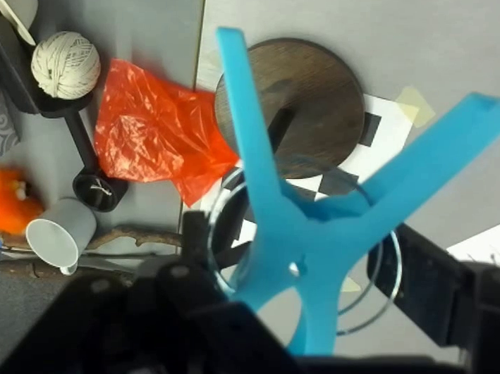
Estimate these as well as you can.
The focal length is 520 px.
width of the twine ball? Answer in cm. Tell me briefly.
About 8.0 cm.
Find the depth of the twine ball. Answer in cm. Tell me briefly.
Its depth is about 60.5 cm.
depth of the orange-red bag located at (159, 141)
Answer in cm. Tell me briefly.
66.0 cm from the camera.
